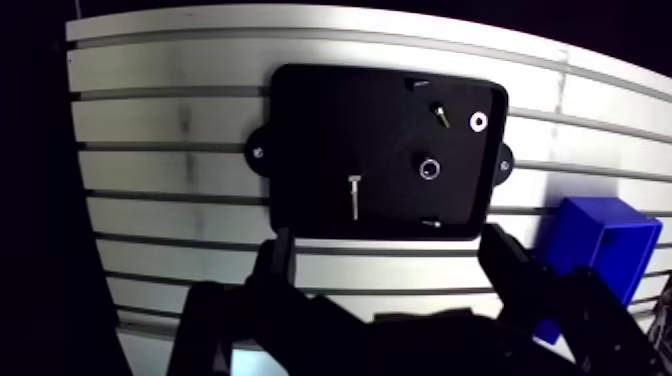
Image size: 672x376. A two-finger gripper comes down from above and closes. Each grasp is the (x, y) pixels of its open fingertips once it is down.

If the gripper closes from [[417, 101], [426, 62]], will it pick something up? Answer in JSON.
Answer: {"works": true}

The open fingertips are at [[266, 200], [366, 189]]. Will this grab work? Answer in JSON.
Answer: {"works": true}

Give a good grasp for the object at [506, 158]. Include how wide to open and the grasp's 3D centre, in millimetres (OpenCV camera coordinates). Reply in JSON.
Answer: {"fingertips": [[370, 251], [374, 179]], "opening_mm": 74, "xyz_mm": [47, 23, 349]}

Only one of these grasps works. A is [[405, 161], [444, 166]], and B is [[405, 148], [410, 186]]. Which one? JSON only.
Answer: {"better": "A", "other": "slips"}

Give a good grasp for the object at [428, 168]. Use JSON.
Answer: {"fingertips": [[408, 178], [444, 149]]}

